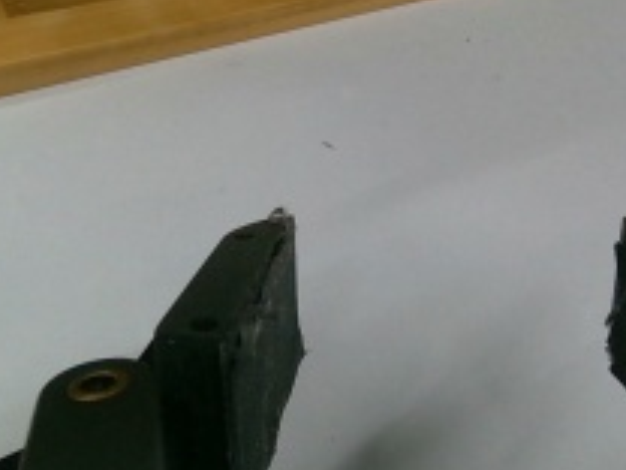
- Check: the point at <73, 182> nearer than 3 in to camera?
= no
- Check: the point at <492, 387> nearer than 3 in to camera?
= no
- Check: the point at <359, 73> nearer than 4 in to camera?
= no
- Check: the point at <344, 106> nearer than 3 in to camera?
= no
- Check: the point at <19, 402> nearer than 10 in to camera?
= yes
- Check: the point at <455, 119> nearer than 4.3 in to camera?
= no
